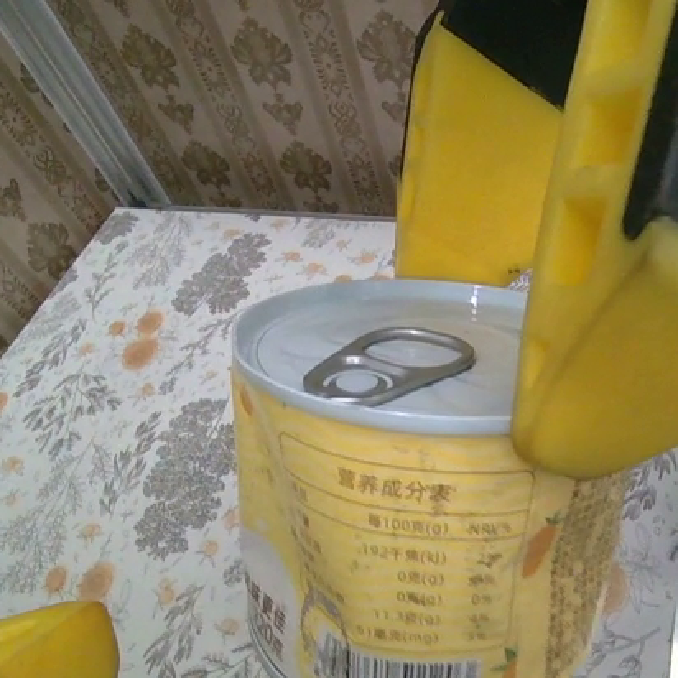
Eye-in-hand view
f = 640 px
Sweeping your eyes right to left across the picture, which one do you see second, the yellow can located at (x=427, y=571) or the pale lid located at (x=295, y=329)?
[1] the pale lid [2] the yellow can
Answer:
1
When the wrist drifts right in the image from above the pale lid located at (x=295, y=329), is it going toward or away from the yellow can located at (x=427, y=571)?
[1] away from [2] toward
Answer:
2
